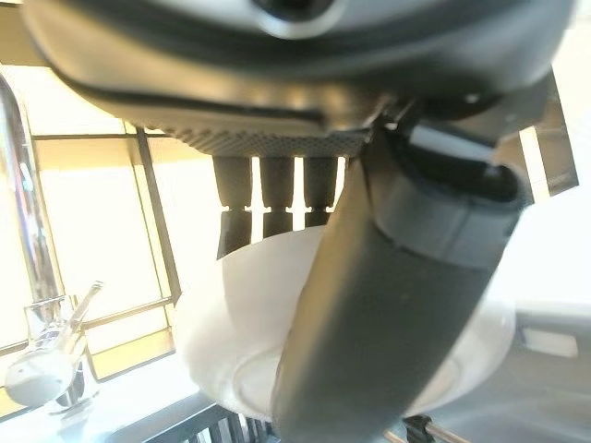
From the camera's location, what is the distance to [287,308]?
0.087 metres

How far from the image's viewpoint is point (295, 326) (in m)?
0.079

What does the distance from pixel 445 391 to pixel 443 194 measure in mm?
106

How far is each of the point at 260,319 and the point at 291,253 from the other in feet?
0.080

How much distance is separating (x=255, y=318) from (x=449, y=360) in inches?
2.93

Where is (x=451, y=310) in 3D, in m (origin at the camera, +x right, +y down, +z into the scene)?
(0.031, 0.017, 0.061)

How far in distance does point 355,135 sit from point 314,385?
66mm

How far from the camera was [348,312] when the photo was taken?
0.205 feet

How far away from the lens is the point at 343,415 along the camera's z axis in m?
0.080

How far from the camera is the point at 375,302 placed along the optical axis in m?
0.060

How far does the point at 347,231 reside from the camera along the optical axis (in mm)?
60

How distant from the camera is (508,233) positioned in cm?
5.3

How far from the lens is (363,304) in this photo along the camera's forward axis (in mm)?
61

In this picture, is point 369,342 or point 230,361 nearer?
point 369,342

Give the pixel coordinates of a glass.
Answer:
(51, 369)

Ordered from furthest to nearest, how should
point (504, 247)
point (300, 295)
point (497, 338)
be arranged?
point (497, 338)
point (300, 295)
point (504, 247)

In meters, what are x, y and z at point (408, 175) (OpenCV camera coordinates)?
(0.018, -0.010, 0.050)

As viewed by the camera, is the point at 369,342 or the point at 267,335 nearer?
the point at 369,342
